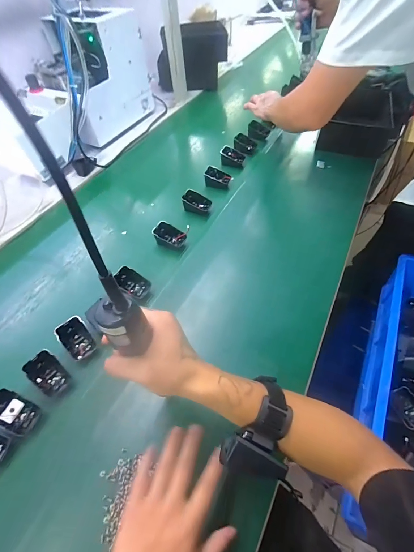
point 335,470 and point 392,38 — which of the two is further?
point 392,38

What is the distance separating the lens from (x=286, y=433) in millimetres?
294

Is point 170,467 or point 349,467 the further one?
point 170,467

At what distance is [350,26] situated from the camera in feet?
1.47

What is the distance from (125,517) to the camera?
29.5 cm

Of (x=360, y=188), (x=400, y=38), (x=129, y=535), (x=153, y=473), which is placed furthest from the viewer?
(x=360, y=188)

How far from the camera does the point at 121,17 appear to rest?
30.43 inches

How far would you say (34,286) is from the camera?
2.082 ft

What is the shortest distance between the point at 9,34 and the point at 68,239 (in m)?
0.57

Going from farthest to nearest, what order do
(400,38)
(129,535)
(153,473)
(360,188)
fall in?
(360,188), (400,38), (153,473), (129,535)

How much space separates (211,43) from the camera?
97.1 cm

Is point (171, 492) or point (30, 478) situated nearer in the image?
point (171, 492)

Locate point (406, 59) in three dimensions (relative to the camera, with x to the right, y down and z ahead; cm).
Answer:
(33.2, -36.0, 46.1)

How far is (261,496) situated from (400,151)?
1.31 m

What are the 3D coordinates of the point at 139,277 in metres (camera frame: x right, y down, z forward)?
(-0.128, 0.001, 0.538)

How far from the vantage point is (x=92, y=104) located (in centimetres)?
79.3

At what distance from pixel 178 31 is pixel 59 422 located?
1.18m

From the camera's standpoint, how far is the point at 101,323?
0.814ft

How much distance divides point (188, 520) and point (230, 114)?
128.0 centimetres

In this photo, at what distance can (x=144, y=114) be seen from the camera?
0.96 m

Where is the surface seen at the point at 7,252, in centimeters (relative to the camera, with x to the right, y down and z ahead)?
(-43.6, -5.2, 62.3)

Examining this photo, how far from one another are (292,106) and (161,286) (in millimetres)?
472

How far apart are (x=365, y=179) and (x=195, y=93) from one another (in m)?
0.74
